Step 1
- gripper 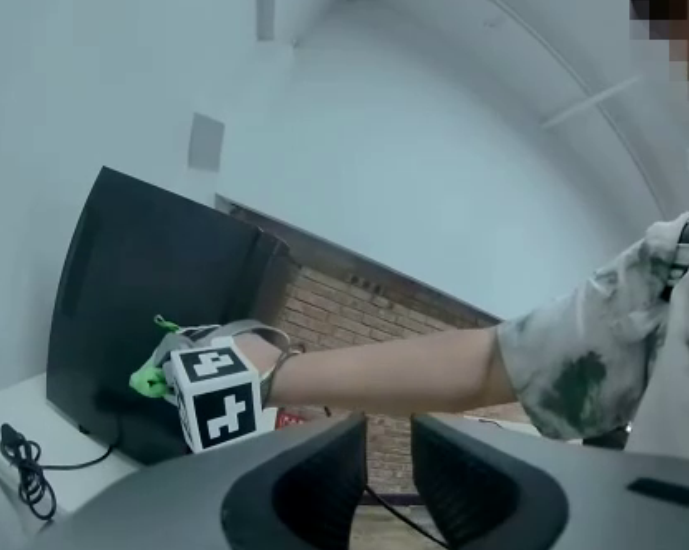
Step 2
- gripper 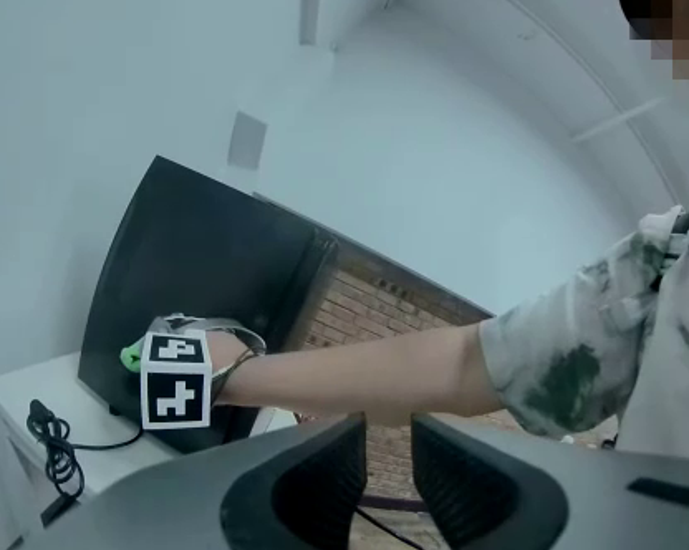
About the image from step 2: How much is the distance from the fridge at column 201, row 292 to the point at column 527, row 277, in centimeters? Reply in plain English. Straight-line distance, the fridge at column 201, row 292 to the point at column 527, row 277: 163 cm.
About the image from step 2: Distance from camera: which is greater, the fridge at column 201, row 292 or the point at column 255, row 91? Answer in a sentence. In terms of distance to the camera, between the fridge at column 201, row 292 and the point at column 255, row 91 the larger belongs to the point at column 255, row 91.
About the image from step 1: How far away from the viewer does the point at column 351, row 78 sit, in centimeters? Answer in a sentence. Along the camera's viewing axis, the point at column 351, row 78 is 120 cm out.
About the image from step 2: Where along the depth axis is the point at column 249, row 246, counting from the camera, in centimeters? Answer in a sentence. The camera sees the point at column 249, row 246 at a depth of 39 cm.
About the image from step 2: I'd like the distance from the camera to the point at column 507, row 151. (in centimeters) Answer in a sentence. The camera sees the point at column 507, row 151 at a depth of 131 cm.
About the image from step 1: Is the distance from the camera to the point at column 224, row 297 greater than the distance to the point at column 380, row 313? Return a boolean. false
